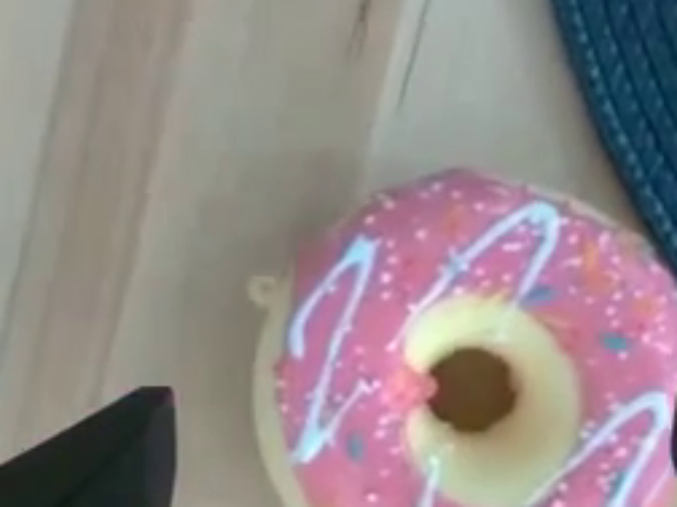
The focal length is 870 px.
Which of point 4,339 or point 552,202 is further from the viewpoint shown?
point 4,339

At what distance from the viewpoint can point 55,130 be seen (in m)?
0.19

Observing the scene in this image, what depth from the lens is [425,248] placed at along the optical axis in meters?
0.15

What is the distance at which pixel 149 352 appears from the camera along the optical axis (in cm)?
18.9

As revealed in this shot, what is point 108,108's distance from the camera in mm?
191

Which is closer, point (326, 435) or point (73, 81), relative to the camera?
point (326, 435)

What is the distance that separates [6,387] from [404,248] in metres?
0.10

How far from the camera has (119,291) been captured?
0.624ft

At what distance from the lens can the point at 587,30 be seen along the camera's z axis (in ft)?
0.58

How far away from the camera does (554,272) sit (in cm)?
15.1

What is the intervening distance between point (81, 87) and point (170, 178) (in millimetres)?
28

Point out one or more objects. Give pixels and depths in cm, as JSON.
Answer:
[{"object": "pink-frosted donut", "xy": [468, 390], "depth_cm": 16.9}]

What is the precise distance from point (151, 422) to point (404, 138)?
10.4cm

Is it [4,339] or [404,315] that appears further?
[4,339]

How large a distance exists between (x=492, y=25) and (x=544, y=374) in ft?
0.24

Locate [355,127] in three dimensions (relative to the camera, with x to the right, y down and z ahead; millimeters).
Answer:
(4, -26, 185)

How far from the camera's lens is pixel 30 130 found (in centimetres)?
19.3

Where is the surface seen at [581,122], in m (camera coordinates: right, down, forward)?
(0.050, -0.027, 0.179)
